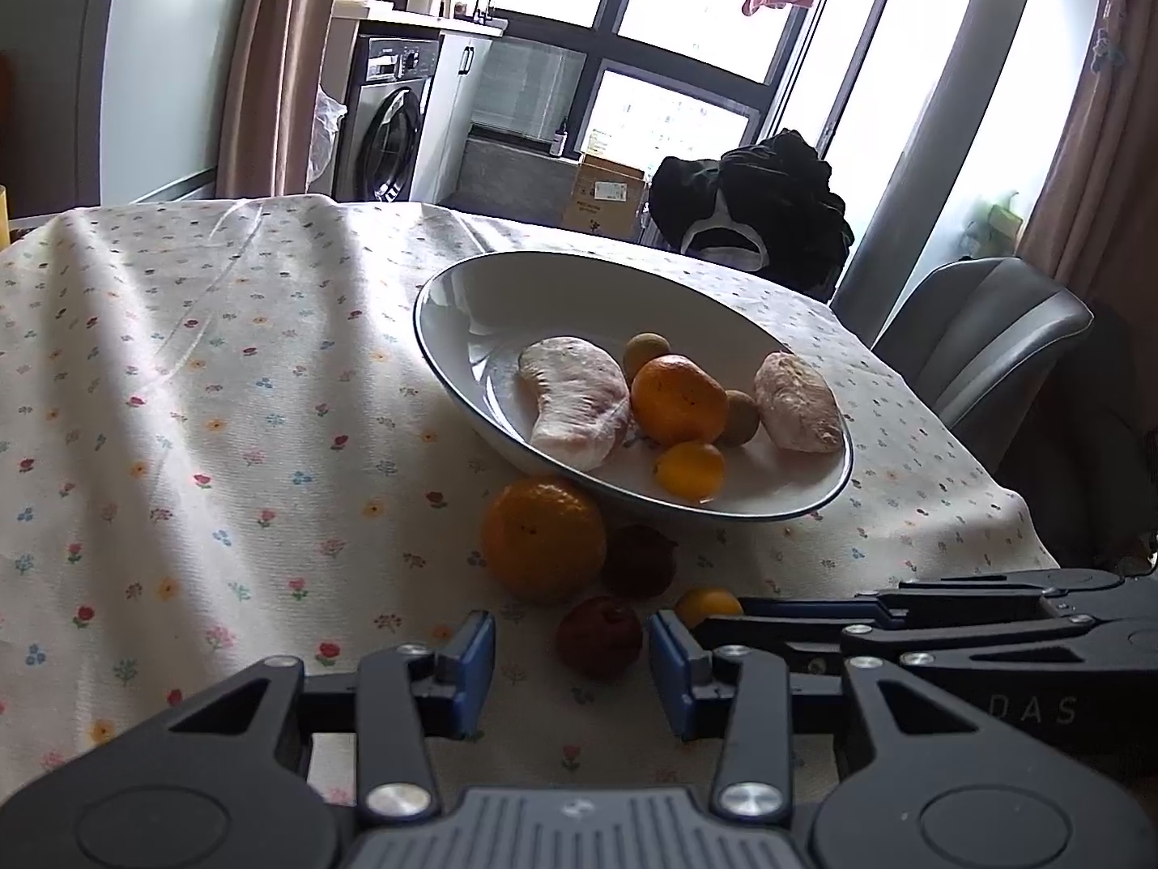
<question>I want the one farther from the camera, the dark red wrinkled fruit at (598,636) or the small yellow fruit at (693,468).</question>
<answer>The small yellow fruit is the farther one.</answer>
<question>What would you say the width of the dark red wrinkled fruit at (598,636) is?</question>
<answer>It's about 2.5 cm across.</answer>
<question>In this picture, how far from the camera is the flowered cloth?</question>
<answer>19.2 cm from the camera.</answer>
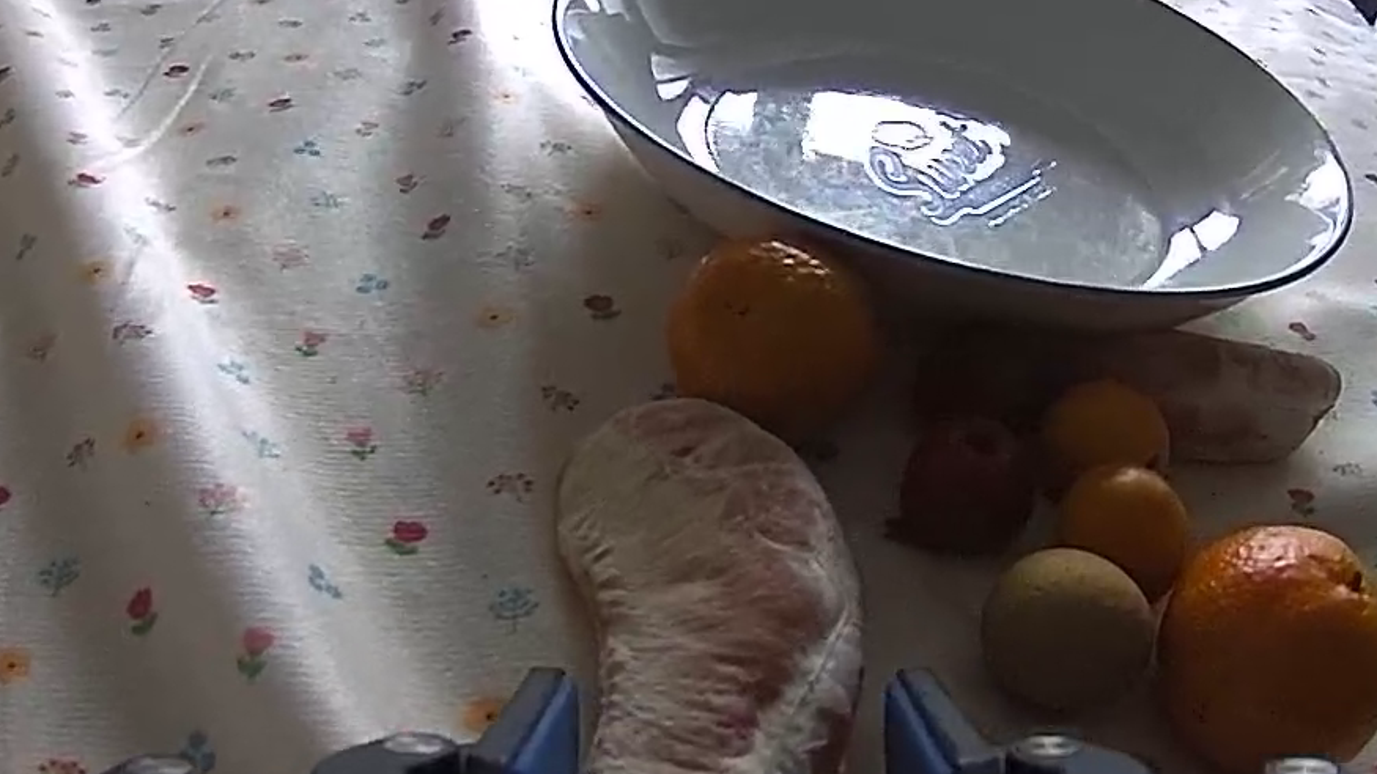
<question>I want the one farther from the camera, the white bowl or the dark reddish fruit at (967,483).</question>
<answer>The white bowl is the farther one.</answer>
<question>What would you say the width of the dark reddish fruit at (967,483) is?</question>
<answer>It's about 2.4 cm across.</answer>
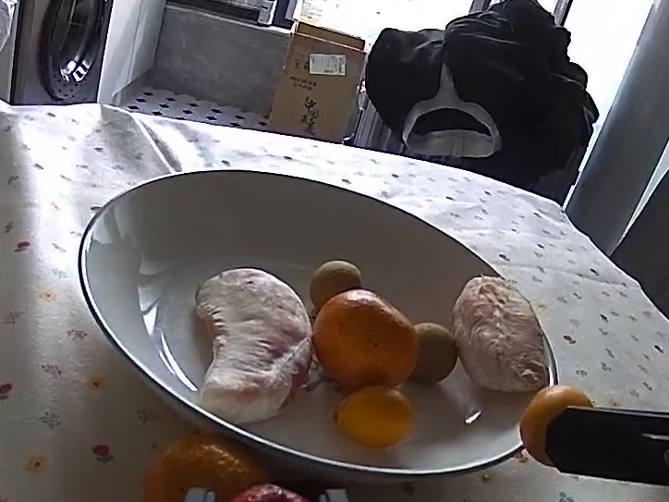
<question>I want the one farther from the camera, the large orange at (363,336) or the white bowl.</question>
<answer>The white bowl is the farther one.</answer>
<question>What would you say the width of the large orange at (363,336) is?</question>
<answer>It's about 4.1 cm across.</answer>
